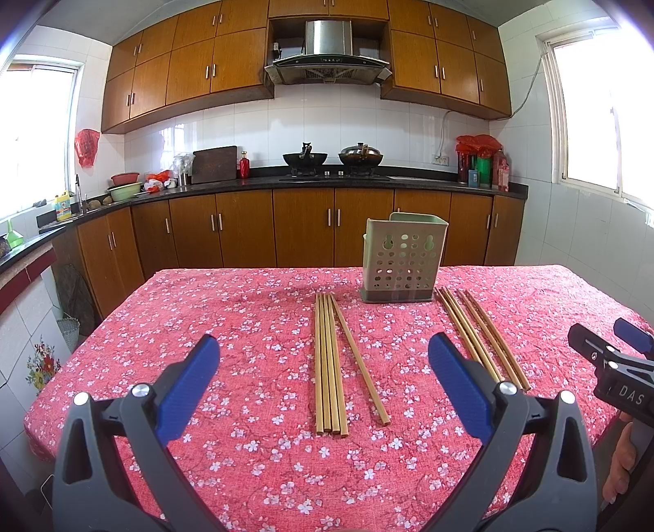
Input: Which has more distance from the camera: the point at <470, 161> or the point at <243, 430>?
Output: the point at <470, 161>
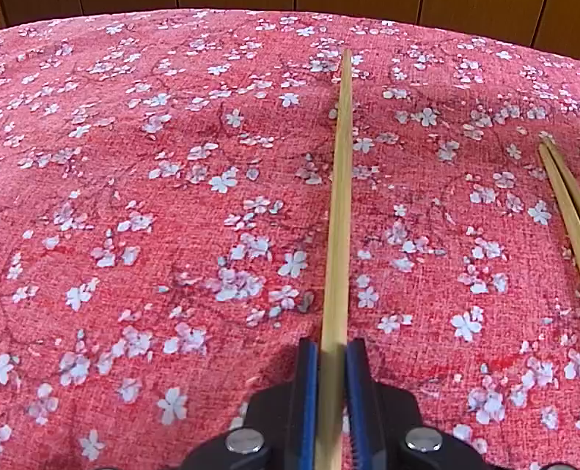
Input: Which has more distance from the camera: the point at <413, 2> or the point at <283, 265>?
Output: the point at <413, 2>
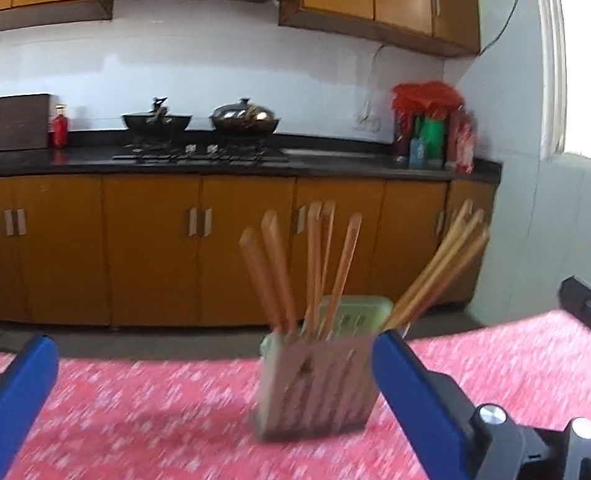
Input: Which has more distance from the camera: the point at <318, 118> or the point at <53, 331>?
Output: the point at <318, 118>
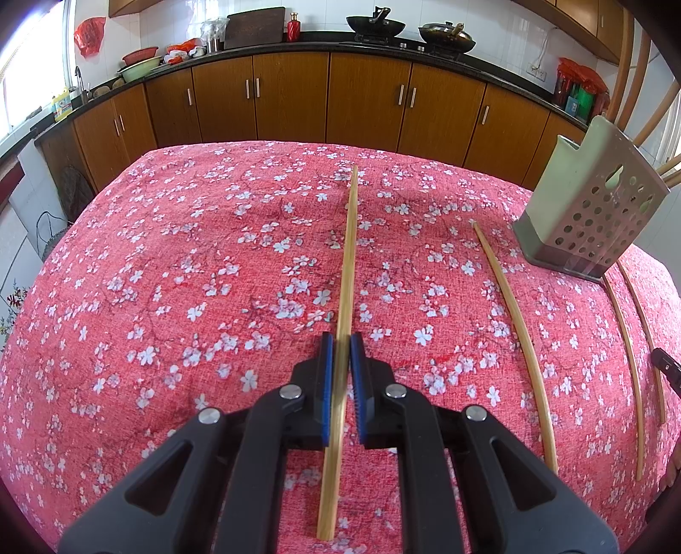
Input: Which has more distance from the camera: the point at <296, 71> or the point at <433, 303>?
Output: the point at <296, 71>
